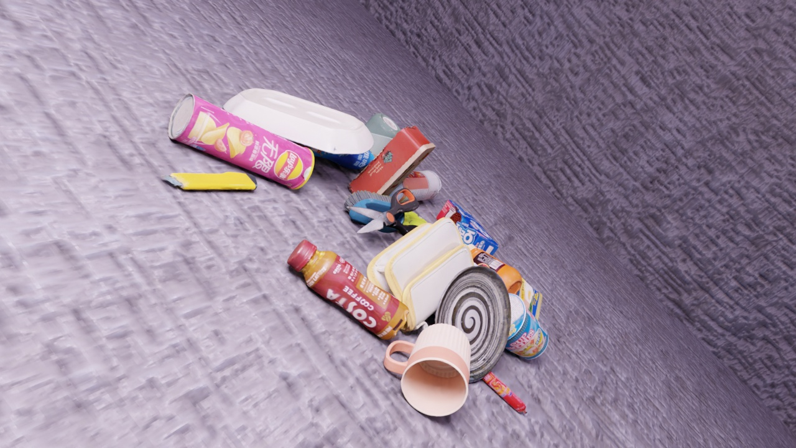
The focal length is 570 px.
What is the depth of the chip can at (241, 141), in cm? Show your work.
Edge pixels: (171, 113), (312, 172)
Actual span across the view ≈ 23.0 cm
Span in pixels = √((312 - 171)² + (172 - 113)²) = 153 px
Distance from the camera = focal length · actual span / span in pixels = 570 · 23.0 / 153 = 85.7 cm
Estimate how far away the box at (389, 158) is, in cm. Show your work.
Edge pixels: (416, 126), (353, 192)
Actual span across the view ≈ 17.5 cm
Span in pixels = √((416 - 353)² + (192 - 126)²) = 91 px
Distance from the camera = focal length · actual span / span in pixels = 570 · 17.5 / 91 = 109.6 cm
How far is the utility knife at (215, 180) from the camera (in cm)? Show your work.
Edge pixels: (165, 180), (255, 181)
Actual span across the view ≈ 12.3 cm
Span in pixels = √((255 - 165)² + (181 - 180)²) = 90 px
Distance from the camera = focal length · actual span / span in pixels = 570 · 12.3 / 90 = 77.9 cm
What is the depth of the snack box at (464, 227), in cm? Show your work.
Edge pixels: (442, 207), (496, 251)
Actual span across the view ≈ 15.2 cm
Span in pixels = √((496 - 442)² + (251 - 207)²) = 70 px
Distance from the camera = focal length · actual span / span in pixels = 570 · 15.2 / 70 = 123.8 cm
